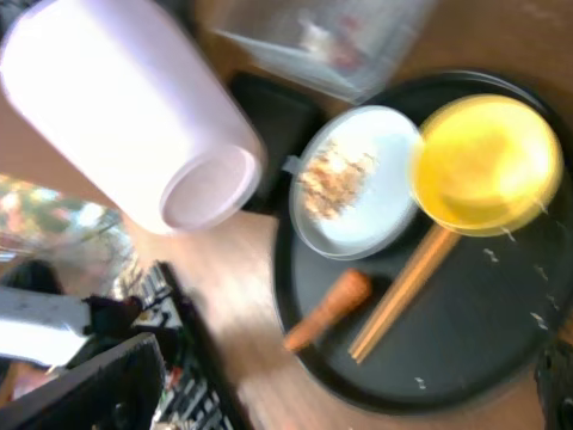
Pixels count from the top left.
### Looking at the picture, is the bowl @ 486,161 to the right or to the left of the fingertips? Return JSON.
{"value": "right"}

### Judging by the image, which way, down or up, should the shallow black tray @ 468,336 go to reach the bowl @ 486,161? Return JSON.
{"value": "up"}

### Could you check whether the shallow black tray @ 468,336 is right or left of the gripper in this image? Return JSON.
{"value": "right"}

